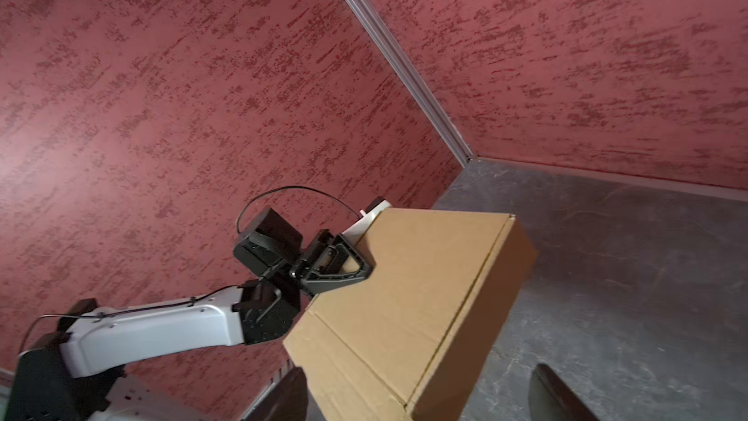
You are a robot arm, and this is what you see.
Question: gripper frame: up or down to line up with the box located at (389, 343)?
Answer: Down.

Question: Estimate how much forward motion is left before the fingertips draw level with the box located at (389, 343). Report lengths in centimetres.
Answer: Approx. 9.4 centimetres.

